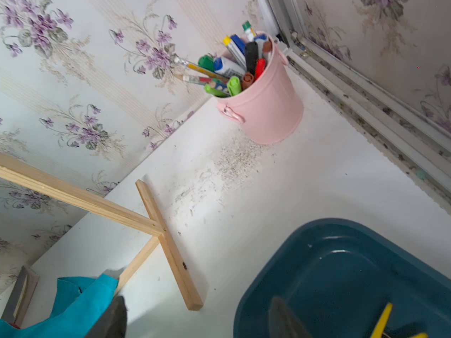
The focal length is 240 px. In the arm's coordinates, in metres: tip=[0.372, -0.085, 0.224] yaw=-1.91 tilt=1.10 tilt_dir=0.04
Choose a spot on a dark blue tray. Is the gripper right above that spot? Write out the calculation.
Dark blue tray: at (337, 271)
Where the gripper would land: (321, 316)
Offset right in the picture ≈ 0.026 m
Offset up in the picture ≈ 0.039 m
Picture right, in the arm's axes = (cos(yaw), sin(yaw)) = (cos(-1.91), sin(-1.91)) = (-0.333, -0.943)
Picture up, in the arm's axes = (-sin(yaw), cos(yaw)) = (0.943, -0.333)
Move = offset right × picture right + offset up × picture up = 0.026 × (-0.333, -0.943) + 0.039 × (0.943, -0.333) = (0.028, -0.038) m
Target = tip + move = (0.372, -0.085) + (0.028, -0.038) = (0.400, -0.123) m
Distance to move = √(0.028² + (-0.038)²) = 0.047 m
Lined up (within 0.02 m)? 0.047 ≥ 0.02, so no
